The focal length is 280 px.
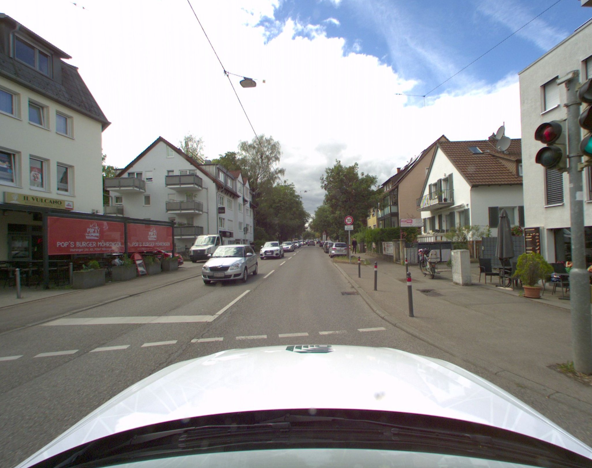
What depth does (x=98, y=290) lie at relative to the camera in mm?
9573

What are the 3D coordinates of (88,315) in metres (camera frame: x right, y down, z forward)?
(-4.72, 1.84, 6.50)

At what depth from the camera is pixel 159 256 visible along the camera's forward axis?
50.1 ft

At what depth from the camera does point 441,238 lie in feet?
60.8

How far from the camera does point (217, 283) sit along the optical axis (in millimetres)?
10864

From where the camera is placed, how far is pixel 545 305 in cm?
599

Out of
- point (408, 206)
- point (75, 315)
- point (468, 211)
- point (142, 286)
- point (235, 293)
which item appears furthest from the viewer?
point (408, 206)

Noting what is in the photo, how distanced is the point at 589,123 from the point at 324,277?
9611mm

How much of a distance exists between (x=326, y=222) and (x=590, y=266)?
4110cm

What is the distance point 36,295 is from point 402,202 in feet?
102

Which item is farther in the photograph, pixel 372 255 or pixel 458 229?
pixel 372 255

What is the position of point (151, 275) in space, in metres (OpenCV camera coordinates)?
(-6.91, 1.99, 13.68)

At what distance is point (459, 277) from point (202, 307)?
26.6ft

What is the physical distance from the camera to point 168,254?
17.2 m

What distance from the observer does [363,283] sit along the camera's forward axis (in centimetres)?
962

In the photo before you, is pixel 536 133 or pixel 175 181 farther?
pixel 175 181

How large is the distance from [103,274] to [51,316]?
4839mm

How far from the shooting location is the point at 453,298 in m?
7.15

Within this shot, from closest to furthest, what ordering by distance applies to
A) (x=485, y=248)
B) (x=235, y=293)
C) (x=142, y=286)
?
(x=235, y=293)
(x=142, y=286)
(x=485, y=248)

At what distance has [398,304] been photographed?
6375 millimetres

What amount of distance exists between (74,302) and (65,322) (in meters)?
2.30

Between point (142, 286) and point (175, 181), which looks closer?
point (142, 286)

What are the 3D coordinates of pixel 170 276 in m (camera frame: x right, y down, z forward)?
(-5.86, 1.98, 13.23)
